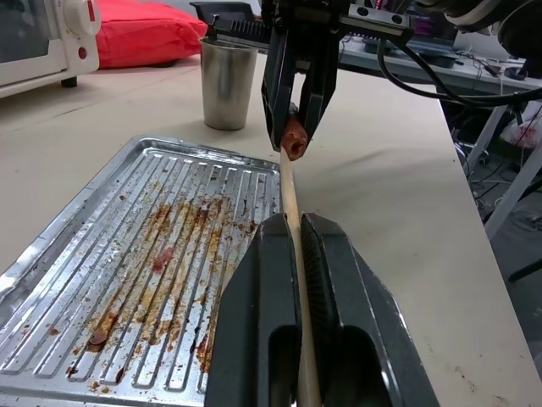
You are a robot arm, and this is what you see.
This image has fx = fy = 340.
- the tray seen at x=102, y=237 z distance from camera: 7.5 inches
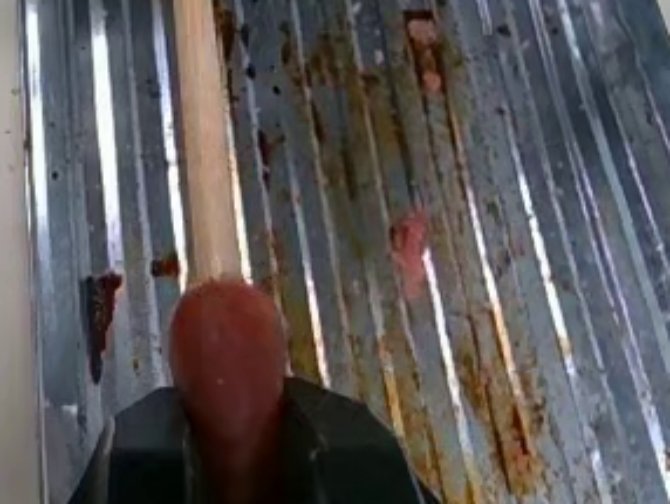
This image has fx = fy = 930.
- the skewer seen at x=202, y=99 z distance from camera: 4.4 inches
